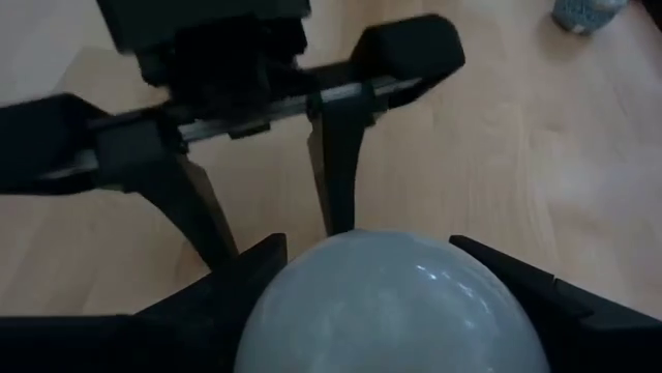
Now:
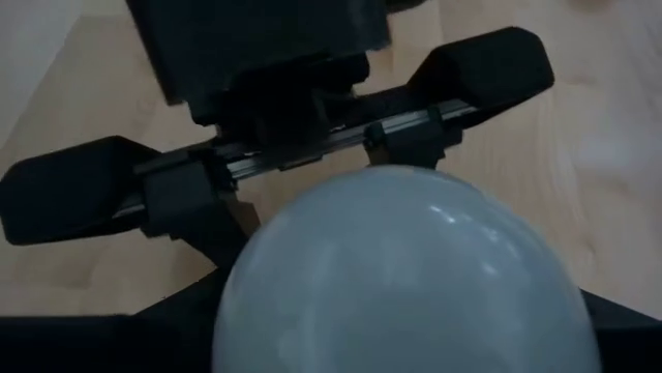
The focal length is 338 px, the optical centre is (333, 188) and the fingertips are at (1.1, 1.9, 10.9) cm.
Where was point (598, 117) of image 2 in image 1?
[571, 161]
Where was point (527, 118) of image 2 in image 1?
[507, 158]
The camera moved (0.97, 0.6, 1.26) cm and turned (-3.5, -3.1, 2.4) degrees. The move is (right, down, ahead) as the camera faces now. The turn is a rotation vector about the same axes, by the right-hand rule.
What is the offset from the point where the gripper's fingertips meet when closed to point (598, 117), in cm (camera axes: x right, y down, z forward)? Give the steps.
Same point in image 1: (571, 161)
Lens distortion: small
Corrected for the turn = (571, 161) rotated by (3.5, 3.1, -2.4) degrees = (600, 128)
Shift in y = 128 - 117 = 11 px
Pixels from centre = 128 - 188 = -60 px
Depth = (focal length * move down - pixels from centre * move ahead) / shift = (338 * 0.6 - (-60) * 1.26) / 11 = (202.8 - (-75.6)) / 11 = 278.4 / 11 = 25.3 cm
Right of the camera: about 20.1 cm
Down from the camera: about -5.4 cm
From the fingertips = (right, down, depth) - fingertips = (20.1, -5.4, 25.3) - (1.1, 1.9, 10.9) = (19.0, -7.3, 14.4) cm
Between the fingers? no
